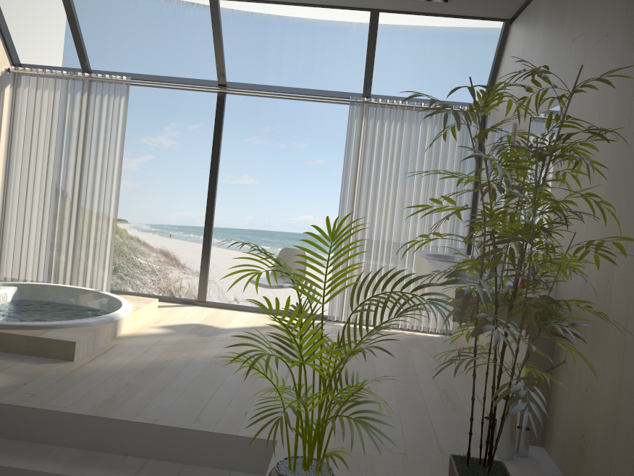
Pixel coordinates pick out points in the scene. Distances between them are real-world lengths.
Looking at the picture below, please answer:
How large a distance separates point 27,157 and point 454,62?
38.8 feet

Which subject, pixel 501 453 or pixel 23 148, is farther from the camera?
pixel 23 148

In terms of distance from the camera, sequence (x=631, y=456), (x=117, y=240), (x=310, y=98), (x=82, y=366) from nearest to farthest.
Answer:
(x=631, y=456) < (x=82, y=366) < (x=310, y=98) < (x=117, y=240)

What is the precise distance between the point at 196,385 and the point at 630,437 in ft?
7.61

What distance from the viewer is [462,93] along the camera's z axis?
15531 mm

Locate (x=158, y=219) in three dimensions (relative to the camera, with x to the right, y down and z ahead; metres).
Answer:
(-3.95, -0.47, 15.84)

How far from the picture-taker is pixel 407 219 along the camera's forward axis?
19.2 ft

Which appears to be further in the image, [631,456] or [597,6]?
[597,6]

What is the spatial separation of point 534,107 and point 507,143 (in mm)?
2117

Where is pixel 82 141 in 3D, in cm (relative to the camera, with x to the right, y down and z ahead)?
(-226, -92, 606)

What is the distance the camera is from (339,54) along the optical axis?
16.0 m

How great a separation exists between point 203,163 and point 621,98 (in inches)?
549

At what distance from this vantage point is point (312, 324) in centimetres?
247

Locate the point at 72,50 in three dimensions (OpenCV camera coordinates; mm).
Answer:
(-5614, -4292, 14355)

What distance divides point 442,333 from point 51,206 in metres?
3.89

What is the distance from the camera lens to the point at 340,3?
5151 mm

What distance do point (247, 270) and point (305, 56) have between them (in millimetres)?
14300

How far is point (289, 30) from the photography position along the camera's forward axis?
52.5 feet

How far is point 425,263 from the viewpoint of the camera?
16.2 ft

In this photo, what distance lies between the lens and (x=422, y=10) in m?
5.14

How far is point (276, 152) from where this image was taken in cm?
1624

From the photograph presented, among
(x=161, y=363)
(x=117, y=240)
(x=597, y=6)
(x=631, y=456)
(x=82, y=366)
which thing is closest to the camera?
(x=631, y=456)

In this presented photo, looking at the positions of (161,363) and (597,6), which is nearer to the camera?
(597,6)
